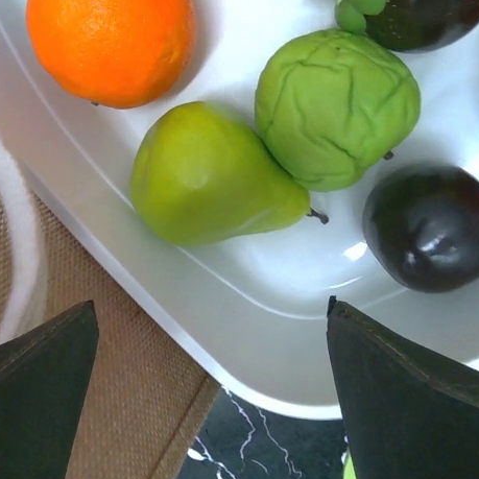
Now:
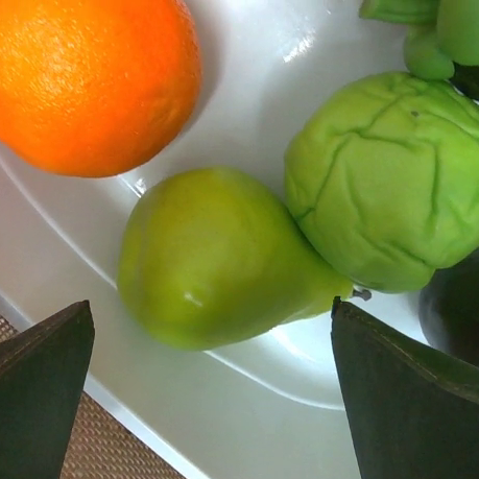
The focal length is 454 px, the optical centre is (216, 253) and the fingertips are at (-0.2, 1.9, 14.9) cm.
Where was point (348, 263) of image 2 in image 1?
[296, 159]
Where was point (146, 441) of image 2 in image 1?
[156, 319]
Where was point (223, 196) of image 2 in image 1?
[209, 118]
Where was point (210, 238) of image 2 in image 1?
[199, 143]
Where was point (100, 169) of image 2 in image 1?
[122, 94]
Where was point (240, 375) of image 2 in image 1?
[220, 281]
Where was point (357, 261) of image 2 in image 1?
[302, 156]
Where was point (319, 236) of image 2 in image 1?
[277, 143]
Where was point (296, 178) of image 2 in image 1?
[260, 102]
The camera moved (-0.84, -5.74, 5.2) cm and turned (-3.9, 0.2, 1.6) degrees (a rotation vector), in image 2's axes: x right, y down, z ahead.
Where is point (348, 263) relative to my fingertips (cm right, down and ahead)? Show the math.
Match in image 1: (296, 159)
Lens distortion: small
Without the rotation = (296, 159) rotated by (3.9, -0.2, -1.6) degrees = (293, 124)
Shift in y = 124 - 263 = -139 px
Pixels from centre = 124 - 253 = -129 px
Depth = (focal length · move down - pixels from centre · move ahead) / shift = (454 · (-5.74) - (-129) · 5.2) / (-139) = (-2605.96 - (-670.8)) / (-139) = -1935.16 / (-139) = 13.9 cm
Right of the camera = (x - centre x) · depth / focal length = (348 - 216) · 13.9 / 454 = 4.0 cm
Down from the camera = (y - centre y) · depth / focal length = (263 - 253) · 13.9 / 454 = 0.3 cm
Offset = (right, down, depth) - fingertips = (4.0, 0.3, 13.9) - (-0.2, 1.9, 14.9) = (4.2, -1.6, -1.0) cm
Would closing now pinch that exact spot? maybe
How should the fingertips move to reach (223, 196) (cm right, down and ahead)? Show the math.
Match in image 1: (209, 118)
Lens distortion: small
Without the rotation = (209, 118) rotated by (3.9, -0.2, -1.6) degrees = (203, 84)
Shift in y = 84 - 196 = -112 px
Pixels from centre = 84 - 253 = -169 px
Depth = (focal length · move down - pixels from centre · move ahead) / shift = (454 · (-5.74) - (-169) · 5.2) / (-112) = (-2605.96 - (-878.8)) / (-112) = -1727.16 / (-112) = 15.4 cm
Right of the camera = (x - centre x) · depth / focal length = (223 - 216) · 15.4 / 454 = 0.2 cm
Down from the camera = (y - centre y) · depth / focal length = (196 - 253) · 15.4 / 454 = -1.9 cm
Offset = (right, down, depth) - fingertips = (0.2, -1.9, 15.4) - (-0.2, 1.9, 14.9) = (0.4, -3.8, 0.5) cm
Would closing now pinch that exact spot? no
